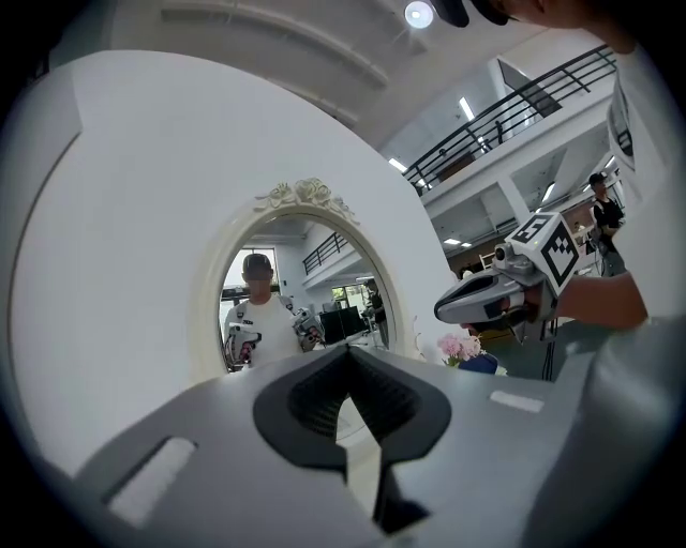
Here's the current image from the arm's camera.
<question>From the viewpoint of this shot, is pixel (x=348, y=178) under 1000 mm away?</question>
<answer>yes</answer>
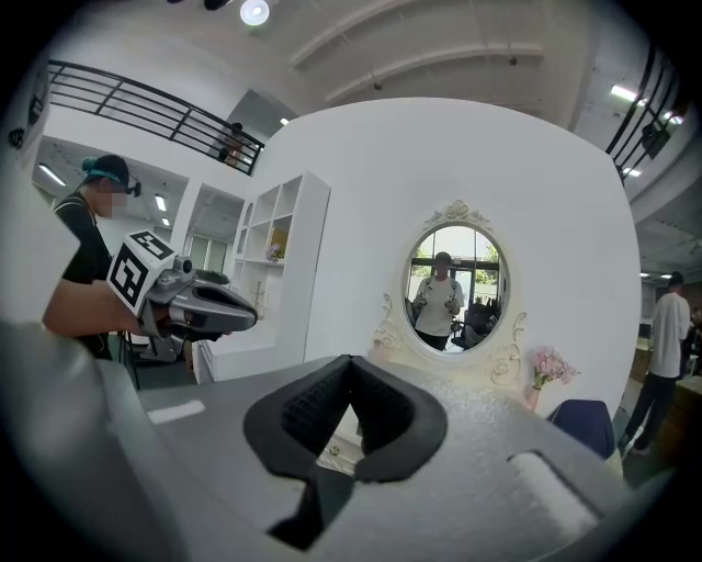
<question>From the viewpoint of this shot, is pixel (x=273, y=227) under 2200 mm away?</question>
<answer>yes</answer>
